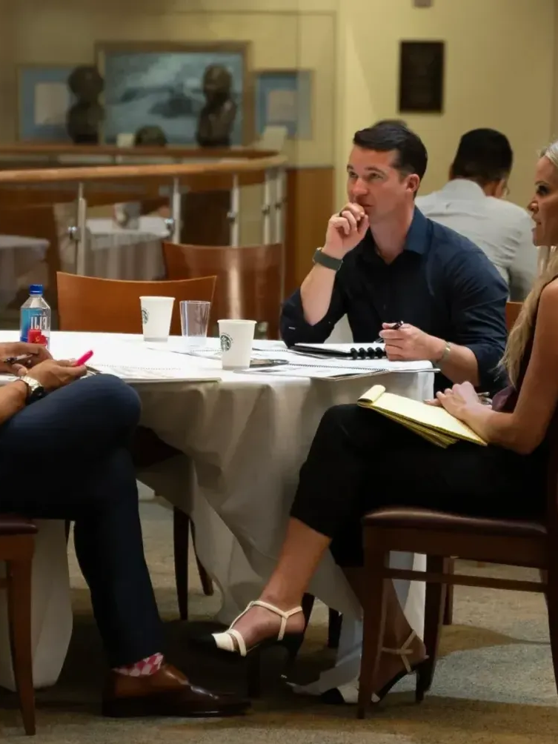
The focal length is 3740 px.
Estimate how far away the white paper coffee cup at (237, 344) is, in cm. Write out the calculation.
Edge pixels: (237, 319), (237, 369)
Actual span: about 10.5 cm
Span in the image = 369 - 319 = 50 px
Depth = focal length * actual span / span in the image = 3740 * 10.5 / 50 = 785.4 cm
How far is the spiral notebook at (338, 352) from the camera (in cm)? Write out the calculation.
Edge pixels: (294, 350), (386, 351)
Actual span: about 20.7 cm
Span in the image = sqrt((386 - 294)^2 + (351 - 350)^2) = 92 px
Depth = focal length * actual span / span in the image = 3740 * 20.7 / 92 = 841.5 cm
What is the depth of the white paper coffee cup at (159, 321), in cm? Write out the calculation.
Edge pixels: (156, 295), (156, 341)
Actual span: about 10.8 cm
Span in the image = 341 - 295 = 46 px
Depth = focal length * actual span / span in the image = 3740 * 10.8 / 46 = 878.1 cm
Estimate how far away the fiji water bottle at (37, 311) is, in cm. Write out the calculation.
Edge pixels: (37, 284), (35, 343)
Actual span: about 13.6 cm
Span in the image = sqrt((37 - 35)^2 + (343 - 284)^2) = 59 px
Depth = focal length * actual span / span in the image = 3740 * 13.6 / 59 = 862.1 cm
